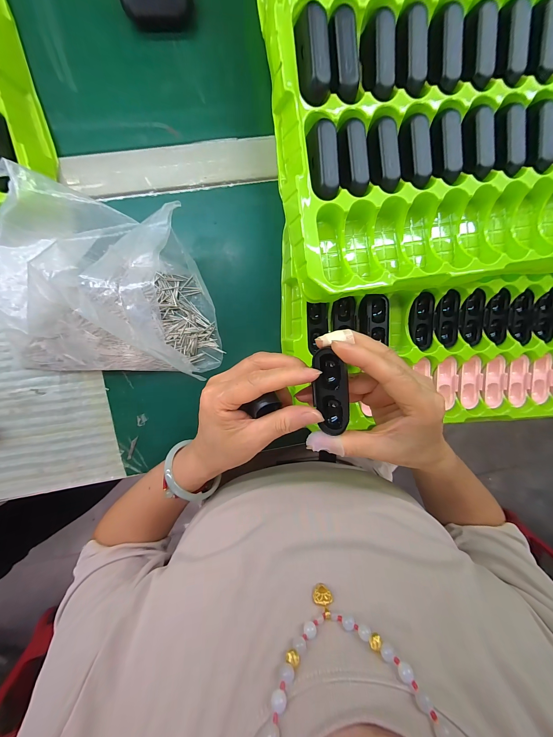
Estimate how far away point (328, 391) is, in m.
0.181
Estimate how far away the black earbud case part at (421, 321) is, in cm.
29.8
